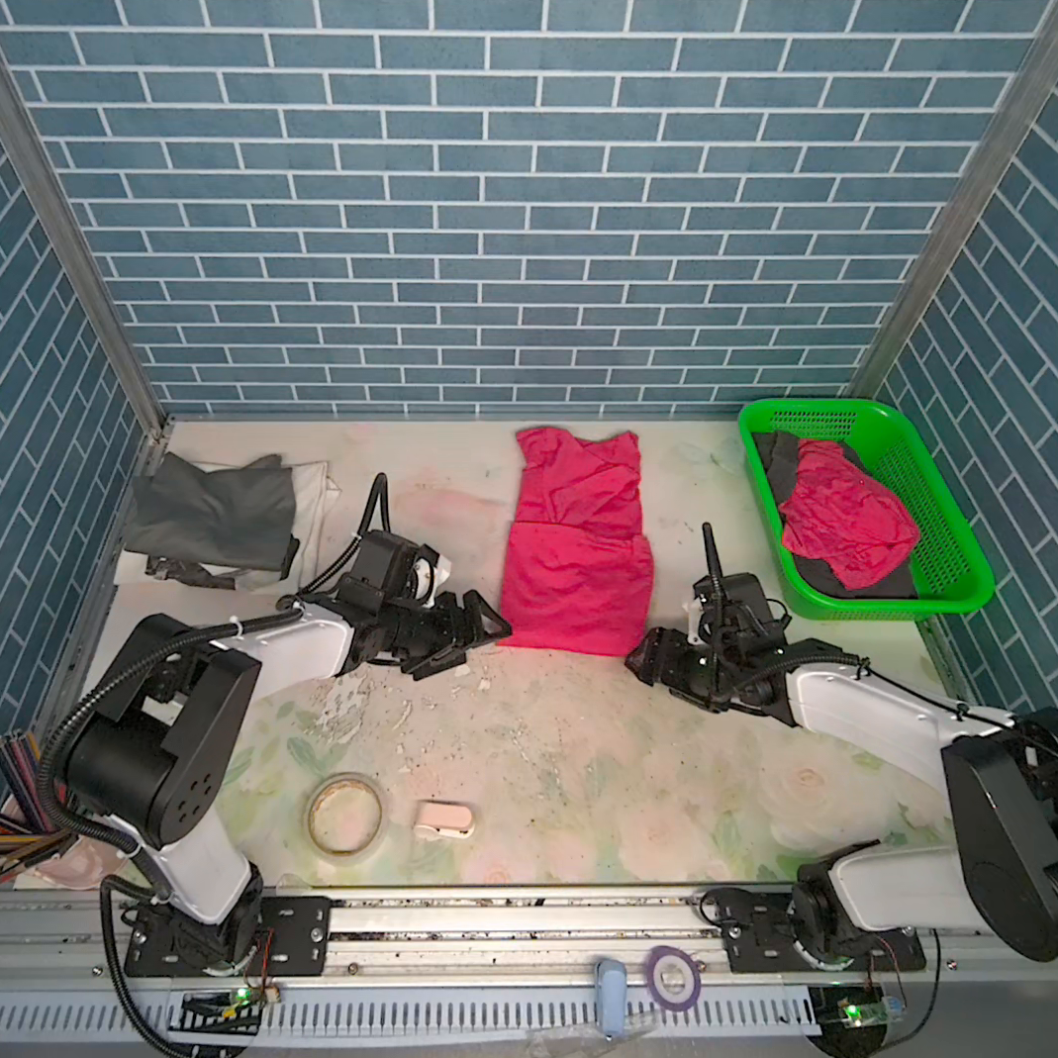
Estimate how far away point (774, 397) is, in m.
1.226
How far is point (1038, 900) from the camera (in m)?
0.424
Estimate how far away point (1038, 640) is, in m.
0.851
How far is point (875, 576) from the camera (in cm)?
97.5
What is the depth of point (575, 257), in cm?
103.8
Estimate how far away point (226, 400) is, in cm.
124.5
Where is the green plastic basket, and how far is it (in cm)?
(956, 574), 97.5 cm
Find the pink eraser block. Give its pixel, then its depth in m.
(449, 817), 0.803 m
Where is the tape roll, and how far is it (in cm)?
(344, 816), 83.4 cm
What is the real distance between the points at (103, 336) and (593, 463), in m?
0.775
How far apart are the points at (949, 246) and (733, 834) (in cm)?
82.8
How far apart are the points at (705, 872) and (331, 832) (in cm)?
41.7
